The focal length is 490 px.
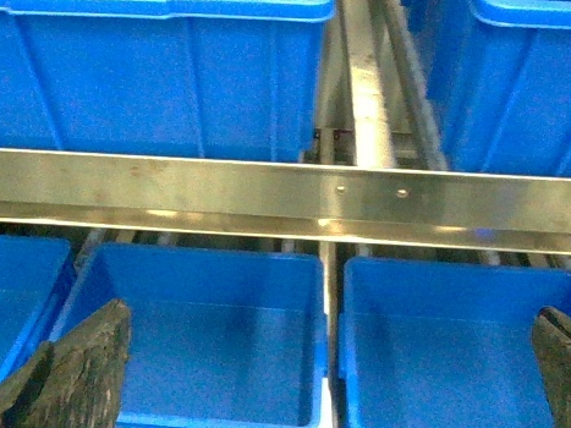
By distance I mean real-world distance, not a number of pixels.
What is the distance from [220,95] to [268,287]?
53.0 centimetres

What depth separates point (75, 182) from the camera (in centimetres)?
40.6

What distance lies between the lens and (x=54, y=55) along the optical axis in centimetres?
39.3

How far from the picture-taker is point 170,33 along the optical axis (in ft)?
1.223

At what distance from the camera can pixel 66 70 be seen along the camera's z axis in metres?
0.401

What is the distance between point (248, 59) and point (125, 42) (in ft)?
0.321

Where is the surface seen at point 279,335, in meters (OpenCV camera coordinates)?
(-0.011, 0.219, 0.878)

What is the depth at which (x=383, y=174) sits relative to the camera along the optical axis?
0.388 m

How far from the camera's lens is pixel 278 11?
0.349 metres

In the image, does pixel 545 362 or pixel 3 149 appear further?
pixel 3 149

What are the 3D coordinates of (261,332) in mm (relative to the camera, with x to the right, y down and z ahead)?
(-44, 213, 882)

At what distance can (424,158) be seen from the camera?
0.491 m

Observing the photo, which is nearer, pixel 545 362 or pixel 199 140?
pixel 545 362

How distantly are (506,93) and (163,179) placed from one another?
0.949 ft

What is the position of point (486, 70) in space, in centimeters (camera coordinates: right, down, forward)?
(16.0, -11.4, 38.7)

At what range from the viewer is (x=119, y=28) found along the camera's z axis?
372 mm

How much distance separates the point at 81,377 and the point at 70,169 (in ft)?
1.167

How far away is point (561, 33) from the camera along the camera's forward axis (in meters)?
0.362

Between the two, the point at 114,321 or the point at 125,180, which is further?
the point at 125,180

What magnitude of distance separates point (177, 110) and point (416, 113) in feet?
0.883

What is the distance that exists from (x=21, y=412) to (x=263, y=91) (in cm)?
36.3
